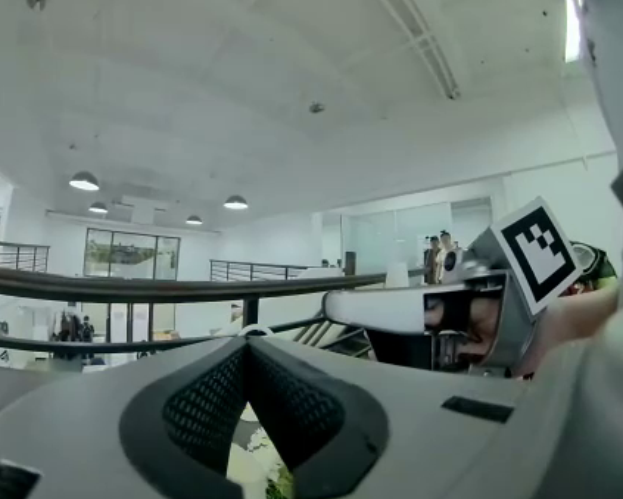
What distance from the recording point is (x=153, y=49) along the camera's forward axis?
1604 mm

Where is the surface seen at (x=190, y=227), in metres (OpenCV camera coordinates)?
(-3.574, -0.619, 5.924)

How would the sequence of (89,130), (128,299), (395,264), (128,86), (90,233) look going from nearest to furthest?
1. (128,299)
2. (395,264)
3. (128,86)
4. (89,130)
5. (90,233)

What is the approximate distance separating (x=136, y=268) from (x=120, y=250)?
2.338 feet

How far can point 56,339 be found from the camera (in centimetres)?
345.4

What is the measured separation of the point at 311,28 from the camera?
1.830m

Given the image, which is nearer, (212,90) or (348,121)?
(212,90)

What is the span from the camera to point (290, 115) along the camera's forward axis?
11.158 feet

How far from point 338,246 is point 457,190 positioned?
292.2 cm

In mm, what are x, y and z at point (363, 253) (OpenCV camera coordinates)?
(1310, 120, 5788)

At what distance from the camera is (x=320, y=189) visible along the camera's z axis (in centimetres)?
439.2

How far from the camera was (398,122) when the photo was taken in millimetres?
3430

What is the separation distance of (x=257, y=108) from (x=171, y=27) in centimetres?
182.0

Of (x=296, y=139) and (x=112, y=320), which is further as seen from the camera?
(x=112, y=320)

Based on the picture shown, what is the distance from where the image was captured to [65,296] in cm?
40.7

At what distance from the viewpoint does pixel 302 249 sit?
16.367 feet

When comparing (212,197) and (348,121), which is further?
(212,197)

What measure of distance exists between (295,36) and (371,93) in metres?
1.506

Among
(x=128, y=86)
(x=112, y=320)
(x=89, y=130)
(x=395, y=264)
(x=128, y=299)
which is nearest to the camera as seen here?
(x=128, y=299)

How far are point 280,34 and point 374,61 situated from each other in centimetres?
126.4

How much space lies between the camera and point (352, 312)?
0.165 m

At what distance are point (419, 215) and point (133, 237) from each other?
7.557 m

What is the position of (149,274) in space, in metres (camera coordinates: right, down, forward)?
(-4.662, 0.864, 5.379)
